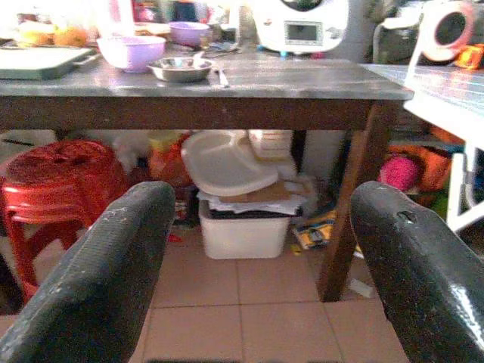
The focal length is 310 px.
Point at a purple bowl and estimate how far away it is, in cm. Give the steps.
Pixel: (128, 53)
Edges: (103, 54), (162, 54)
Size in pixels = 162 - 103 = 59 px
Actual size ≈ 12.2 cm
Depth = focal length × actual size / size in pixels = 310 × 12.2 / 59 = 64.1 cm
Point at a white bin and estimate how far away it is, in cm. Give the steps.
Pixel: (252, 237)
Edges: (202, 228), (283, 245)
Size in pixels = √((283 - 202)² + (245 - 228)²) = 83 px
Actual size ≈ 30.9 cm
Depth = focal length × actual size / size in pixels = 310 × 30.9 / 83 = 115.4 cm
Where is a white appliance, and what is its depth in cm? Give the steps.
Pixel: (298, 26)
Edges: (256, 27), (346, 27)
Size in pixels = 346 - 256 = 90 px
Actual size ≈ 27.6 cm
Depth = focal length × actual size / size in pixels = 310 × 27.6 / 90 = 95.1 cm
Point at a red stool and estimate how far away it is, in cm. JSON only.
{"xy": [59, 184], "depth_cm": 77.6}
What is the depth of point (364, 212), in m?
0.092
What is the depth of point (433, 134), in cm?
104.3
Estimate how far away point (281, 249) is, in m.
1.171
